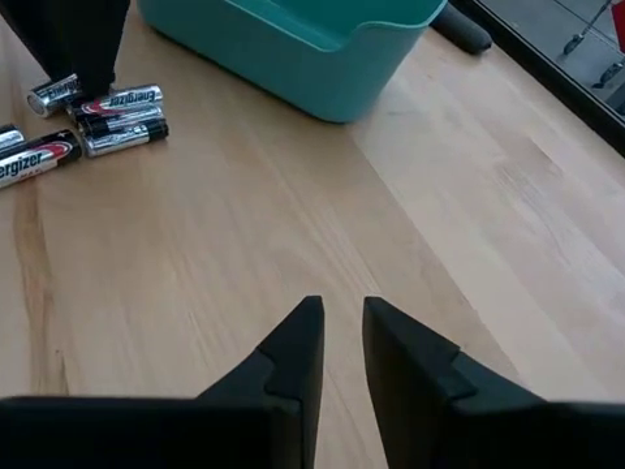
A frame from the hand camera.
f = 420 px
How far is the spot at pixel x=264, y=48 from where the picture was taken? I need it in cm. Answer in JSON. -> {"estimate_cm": 25.8}
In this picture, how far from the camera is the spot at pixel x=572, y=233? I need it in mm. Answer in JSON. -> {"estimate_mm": 302}
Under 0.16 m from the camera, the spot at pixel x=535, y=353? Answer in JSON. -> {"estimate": false}
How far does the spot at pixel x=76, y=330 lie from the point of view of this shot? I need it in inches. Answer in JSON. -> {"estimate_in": 6.1}
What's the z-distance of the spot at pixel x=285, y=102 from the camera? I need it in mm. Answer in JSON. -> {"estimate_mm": 292}
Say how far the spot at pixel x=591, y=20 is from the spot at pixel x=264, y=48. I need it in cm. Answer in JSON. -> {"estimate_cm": 412.6}
